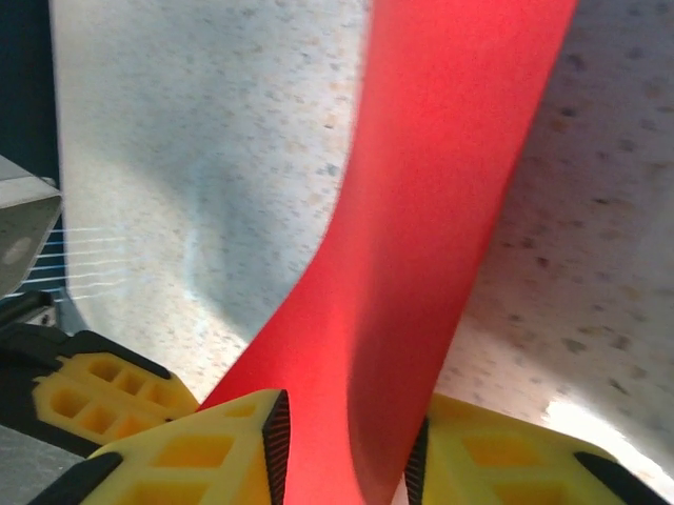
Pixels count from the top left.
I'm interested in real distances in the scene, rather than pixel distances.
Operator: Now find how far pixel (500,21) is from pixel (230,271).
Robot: Best guess: 6.7 in.
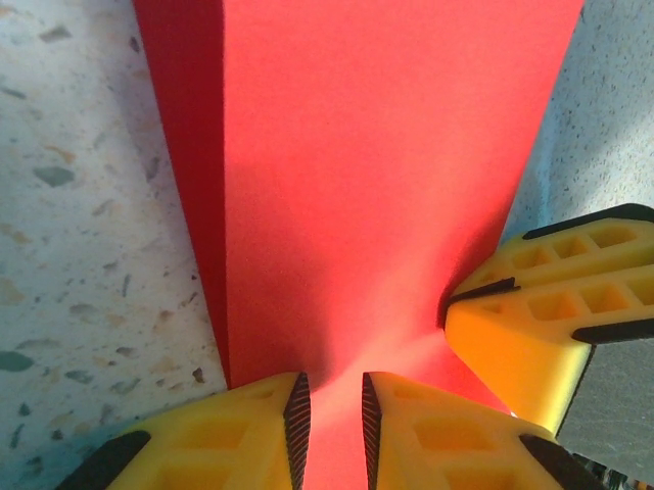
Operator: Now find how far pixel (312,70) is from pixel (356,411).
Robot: Best guess: 3.4 in.
